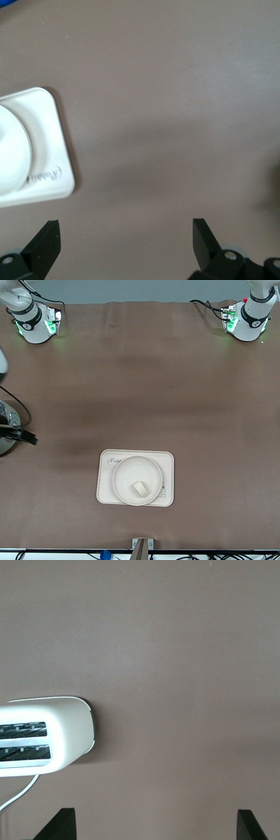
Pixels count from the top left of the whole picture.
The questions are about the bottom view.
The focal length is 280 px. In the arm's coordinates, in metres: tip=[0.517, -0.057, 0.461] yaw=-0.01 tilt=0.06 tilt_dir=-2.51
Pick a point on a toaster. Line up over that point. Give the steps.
Toaster: at (19, 744)
Where the gripper would land: (179, 723)
Error right in the image ≈ -0.293 m
Error up in the image ≈ -0.019 m
Image right, in the arm's axes = (cos(yaw), sin(yaw)) = (cos(-0.01), sin(-0.01)) = (1.000, -0.010)
Image up, in the arm's axes = (-sin(yaw), cos(yaw)) = (0.010, 1.000)
Move = error right × image right + error up × image up = -0.293 × (1.000, -0.010) + (-0.019) × (0.010, 1.000) = (-0.293, -0.016) m
Target = tip + move = (0.517, -0.057) + (-0.293, -0.016) = (0.224, -0.073) m
Length of the move = √((-0.293)² + (-0.016)²) = 0.293 m
Lined up before the move (within 0.02 m)? 0.293 ≥ 0.02, so no
